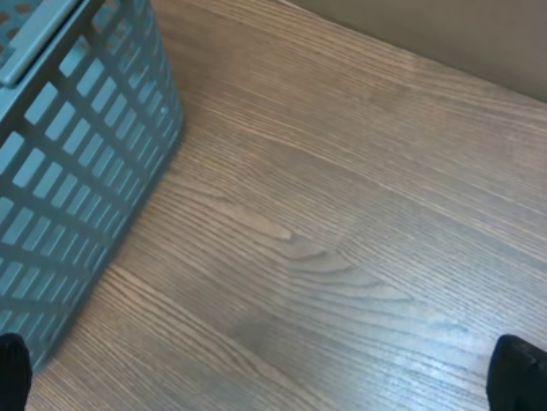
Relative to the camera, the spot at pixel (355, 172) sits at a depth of 47.9 centimeters.
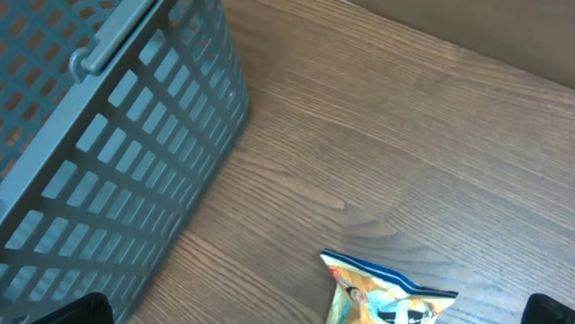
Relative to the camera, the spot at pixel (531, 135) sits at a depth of 43.8 centimeters.
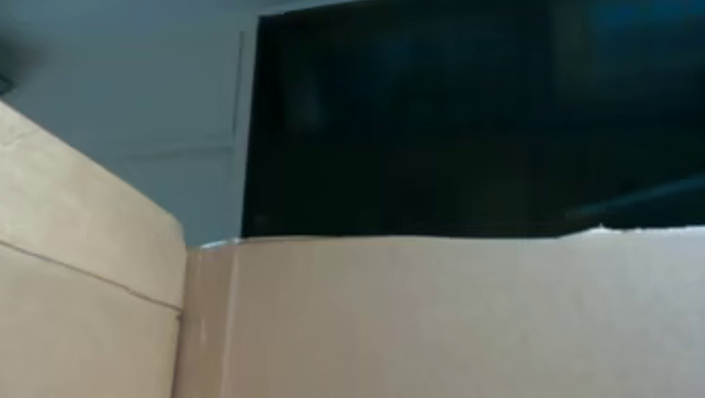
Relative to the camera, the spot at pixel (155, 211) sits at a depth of 98.2 centimeters.
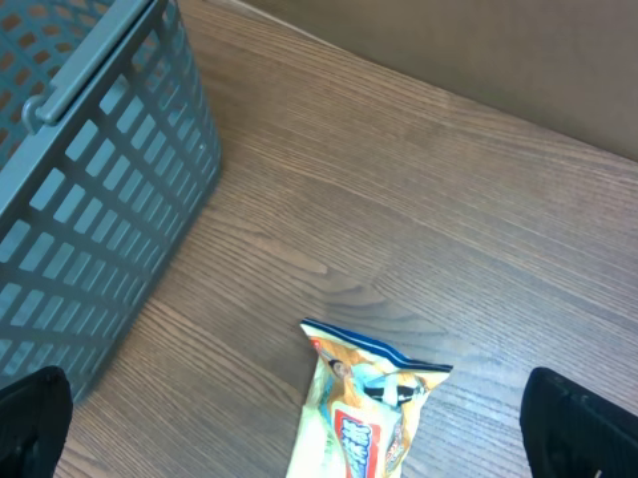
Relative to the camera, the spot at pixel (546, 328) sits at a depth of 42.4 centimeters.
